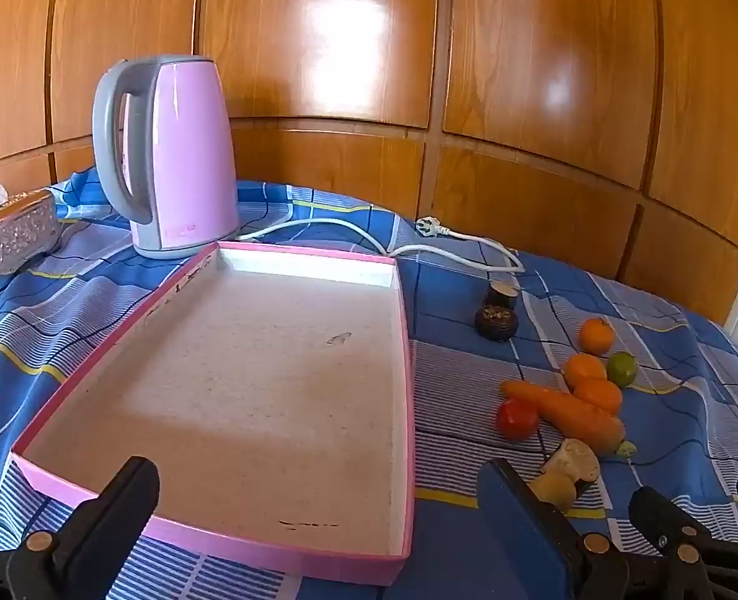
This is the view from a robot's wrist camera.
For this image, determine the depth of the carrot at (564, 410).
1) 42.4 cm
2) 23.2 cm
2
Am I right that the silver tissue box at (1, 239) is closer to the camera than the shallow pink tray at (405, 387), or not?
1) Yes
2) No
2
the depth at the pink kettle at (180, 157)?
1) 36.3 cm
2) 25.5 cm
1
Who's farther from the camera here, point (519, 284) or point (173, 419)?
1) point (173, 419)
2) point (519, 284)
2
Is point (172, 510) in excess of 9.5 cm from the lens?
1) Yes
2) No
1
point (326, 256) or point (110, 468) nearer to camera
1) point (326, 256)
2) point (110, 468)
2
